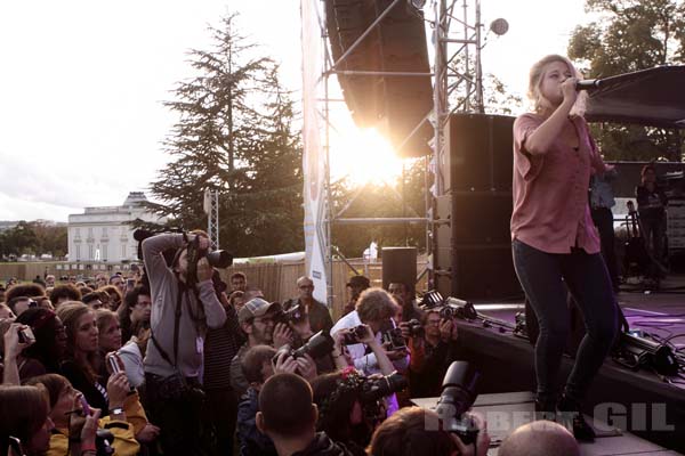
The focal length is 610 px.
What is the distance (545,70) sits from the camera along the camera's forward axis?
2.57 meters

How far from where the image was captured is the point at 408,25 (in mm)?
7785

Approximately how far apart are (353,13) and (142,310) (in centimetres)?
465

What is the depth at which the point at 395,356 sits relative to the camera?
11.8 ft

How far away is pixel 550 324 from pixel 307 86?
5894 mm

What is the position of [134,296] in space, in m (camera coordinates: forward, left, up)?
(4.96, 1.69, -0.56)

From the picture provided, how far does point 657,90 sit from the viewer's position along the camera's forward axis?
609 cm

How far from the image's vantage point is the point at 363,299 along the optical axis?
12.9 feet

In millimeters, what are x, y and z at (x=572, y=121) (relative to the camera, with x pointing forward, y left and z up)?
(2668, -1002, 465)

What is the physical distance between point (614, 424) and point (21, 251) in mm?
73239

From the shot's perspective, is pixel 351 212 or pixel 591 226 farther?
pixel 351 212

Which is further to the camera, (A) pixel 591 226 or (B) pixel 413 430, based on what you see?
(A) pixel 591 226

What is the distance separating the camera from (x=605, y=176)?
259 inches

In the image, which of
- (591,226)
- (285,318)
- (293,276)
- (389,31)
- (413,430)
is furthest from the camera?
(293,276)

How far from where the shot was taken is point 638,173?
9922 millimetres

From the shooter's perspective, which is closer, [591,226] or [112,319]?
[591,226]

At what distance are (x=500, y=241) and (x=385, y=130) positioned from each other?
11.3 feet

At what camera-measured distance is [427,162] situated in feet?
34.4

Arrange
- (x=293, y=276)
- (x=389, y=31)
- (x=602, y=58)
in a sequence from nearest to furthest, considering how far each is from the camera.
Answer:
(x=389, y=31)
(x=293, y=276)
(x=602, y=58)

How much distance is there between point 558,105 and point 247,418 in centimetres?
191

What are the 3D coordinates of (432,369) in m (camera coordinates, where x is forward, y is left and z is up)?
(4.54, -0.66, -1.05)

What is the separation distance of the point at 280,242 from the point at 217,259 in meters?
22.7

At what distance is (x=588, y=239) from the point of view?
257 cm
